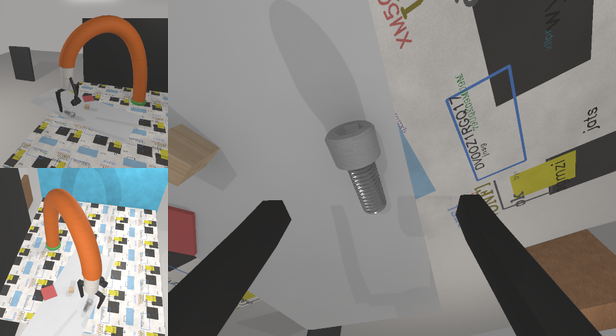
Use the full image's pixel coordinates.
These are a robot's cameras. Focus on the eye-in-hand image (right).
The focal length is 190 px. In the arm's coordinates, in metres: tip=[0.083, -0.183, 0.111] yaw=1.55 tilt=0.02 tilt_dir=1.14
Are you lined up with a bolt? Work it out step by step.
Bolt: at (358, 157)
Spot straight below the gripper: (375, 153)
Offset right in the picture ~ -0.007 m
Offset up in the picture ~ 0.015 m, after correcting for the viewing angle (in raw pixels, the point is below the landing spot)
Picture right, in the arm's axes = (cos(yaw), sin(yaw)) = (cos(1.55), sin(1.55)) = (0.021, 1.000)
Picture up, in the arm's axes = (-sin(yaw), cos(yaw)) = (-1.000, 0.021)
Move = offset right * picture right + offset up * picture up = -0.007 * (0.021, 1.000) + 0.015 * (-1.000, 0.021) = (-0.015, -0.007) m
Target = tip + move = (0.083, -0.183) + (-0.015, -0.007) = (0.068, -0.190) m
Distance to move = sqrt((-0.015)**2 + (-0.007)**2) = 0.017 m
Lined up (within 0.02 m)? 0.017 < 0.02, so yes
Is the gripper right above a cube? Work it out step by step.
Cube: at (187, 153)
Spot straight below the gripper: (375, 153)
Offset right in the picture ~ -0.114 m
Offset up in the picture ~ 0.015 m
Picture right, in the arm's axes = (cos(yaw), sin(yaw)) = (cos(1.55), sin(1.55)) = (0.021, 1.000)
Picture up, in the arm's axes = (-sin(yaw), cos(yaw)) = (-1.000, 0.021)
Move = offset right * picture right + offset up * picture up = -0.114 * (0.021, 1.000) + 0.015 * (-1.000, 0.021) = (-0.017, -0.114) m
Target = tip + move = (0.083, -0.183) + (-0.017, -0.114) = (0.066, -0.297) m
Distance to move = sqrt((-0.017)**2 + (-0.114)**2) = 0.115 m
Lined up (within 0.02 m)? 0.115 >= 0.02, so no
